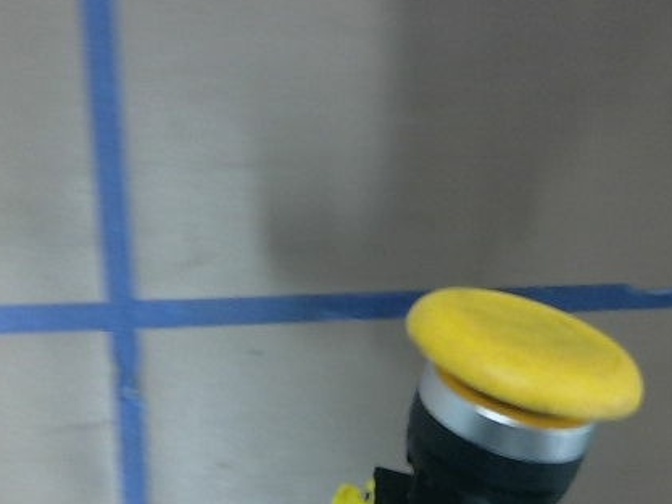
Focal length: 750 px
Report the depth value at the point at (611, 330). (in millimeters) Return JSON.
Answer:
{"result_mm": 264}
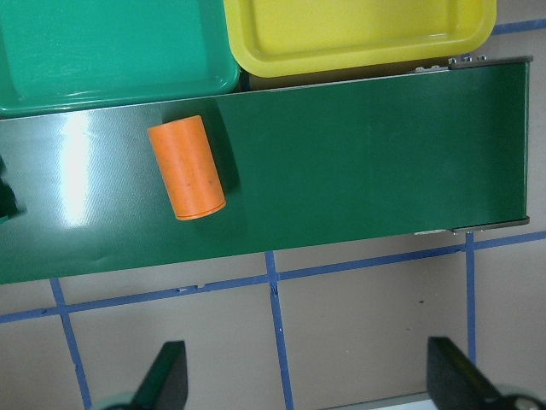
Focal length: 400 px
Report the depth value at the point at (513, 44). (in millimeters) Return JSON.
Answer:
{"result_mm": 422}
